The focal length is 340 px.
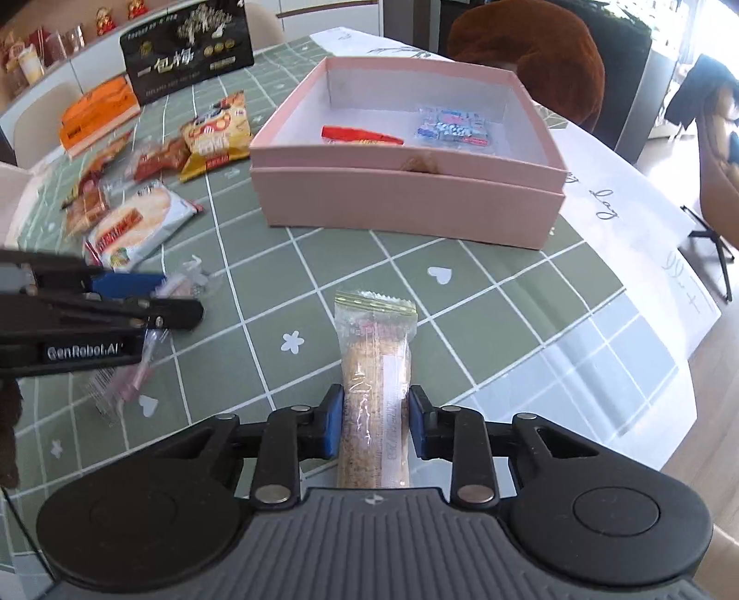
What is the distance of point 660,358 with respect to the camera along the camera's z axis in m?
0.176

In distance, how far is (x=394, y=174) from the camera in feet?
0.622

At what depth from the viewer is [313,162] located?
0.190 m

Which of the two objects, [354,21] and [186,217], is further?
[354,21]

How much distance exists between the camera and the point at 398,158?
7.16 inches

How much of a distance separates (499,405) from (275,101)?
0.420 metres

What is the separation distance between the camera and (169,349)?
19.1cm

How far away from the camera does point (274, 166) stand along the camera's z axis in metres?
0.194

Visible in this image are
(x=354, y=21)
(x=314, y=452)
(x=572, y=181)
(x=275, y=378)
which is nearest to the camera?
(x=314, y=452)

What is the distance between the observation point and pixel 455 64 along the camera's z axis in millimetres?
275

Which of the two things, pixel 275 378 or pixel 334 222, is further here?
pixel 334 222

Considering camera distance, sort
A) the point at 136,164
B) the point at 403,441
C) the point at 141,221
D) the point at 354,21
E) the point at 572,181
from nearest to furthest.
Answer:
the point at 403,441 → the point at 141,221 → the point at 572,181 → the point at 136,164 → the point at 354,21

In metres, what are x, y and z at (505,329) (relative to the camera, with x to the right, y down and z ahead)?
(0.077, 0.011, 0.193)

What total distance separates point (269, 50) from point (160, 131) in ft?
1.080

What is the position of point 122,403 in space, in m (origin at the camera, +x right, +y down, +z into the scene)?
(-0.160, 0.058, 0.171)

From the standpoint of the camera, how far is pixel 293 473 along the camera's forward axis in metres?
0.062

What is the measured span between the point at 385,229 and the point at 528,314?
109mm

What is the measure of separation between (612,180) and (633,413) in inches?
9.02

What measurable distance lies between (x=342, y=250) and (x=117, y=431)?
0.631ft

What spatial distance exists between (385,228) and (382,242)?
0.011 meters

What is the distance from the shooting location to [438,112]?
0.997 feet

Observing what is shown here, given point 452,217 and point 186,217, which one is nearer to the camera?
point 452,217

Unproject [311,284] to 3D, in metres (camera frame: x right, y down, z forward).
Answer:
(-0.039, -0.017, 0.213)
